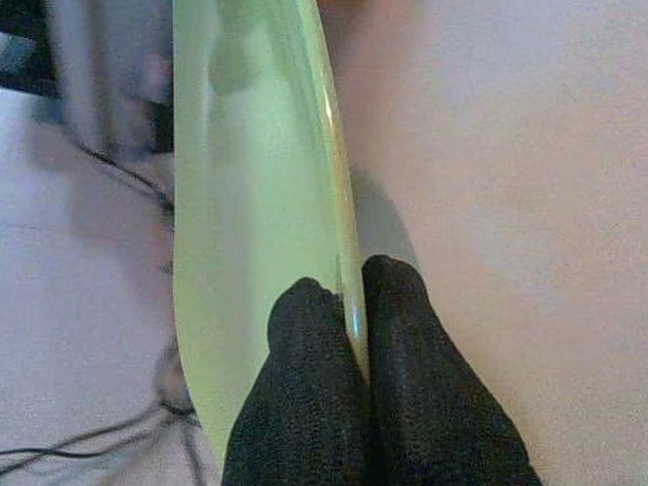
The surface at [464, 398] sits 6 centimetres from the camera.
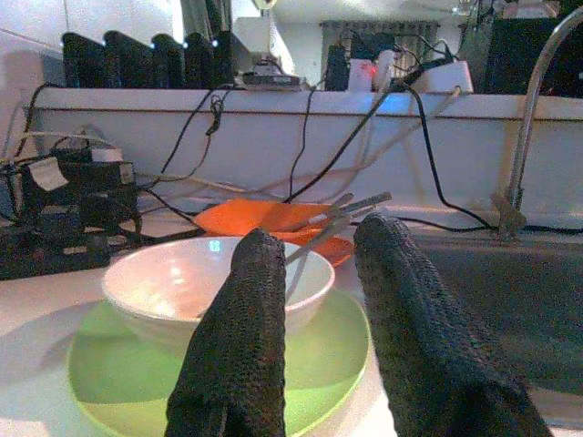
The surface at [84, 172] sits 62 centimetres from the camera.
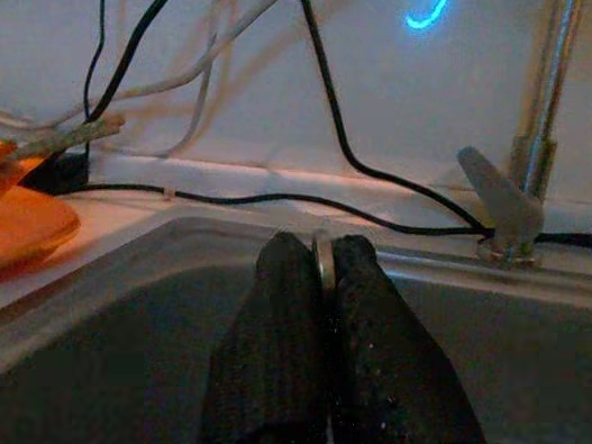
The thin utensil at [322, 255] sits 9 centimetres from the camera.
